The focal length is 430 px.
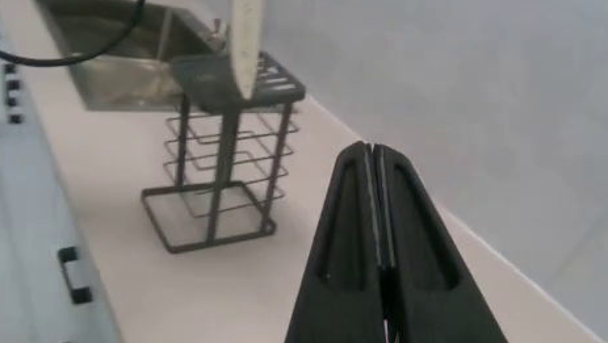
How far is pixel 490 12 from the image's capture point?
2.291 ft

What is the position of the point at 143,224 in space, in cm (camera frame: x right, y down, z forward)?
(-20.5, 6.8, 57.1)

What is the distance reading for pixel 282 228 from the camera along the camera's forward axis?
65.2 centimetres

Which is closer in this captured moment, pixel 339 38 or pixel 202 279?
pixel 202 279

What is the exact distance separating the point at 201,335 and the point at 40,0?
1100 mm

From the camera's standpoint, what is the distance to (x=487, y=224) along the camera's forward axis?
741 mm

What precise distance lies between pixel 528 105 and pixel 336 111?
0.45 m

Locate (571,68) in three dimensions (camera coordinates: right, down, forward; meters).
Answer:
(0.401, -0.154, 0.609)

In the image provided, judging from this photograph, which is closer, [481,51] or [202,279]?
[202,279]

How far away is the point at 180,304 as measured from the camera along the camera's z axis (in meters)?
0.48

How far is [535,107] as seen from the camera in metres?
0.66

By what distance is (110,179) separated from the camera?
628mm

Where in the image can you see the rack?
(226,150)

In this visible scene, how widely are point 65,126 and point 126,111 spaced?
0.12 metres

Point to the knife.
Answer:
[240, 13]

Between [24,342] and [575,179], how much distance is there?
1344 millimetres

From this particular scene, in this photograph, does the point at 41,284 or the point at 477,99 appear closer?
the point at 477,99

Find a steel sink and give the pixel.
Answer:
(114, 28)

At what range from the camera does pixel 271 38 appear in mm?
1193

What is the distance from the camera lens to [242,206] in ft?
2.17
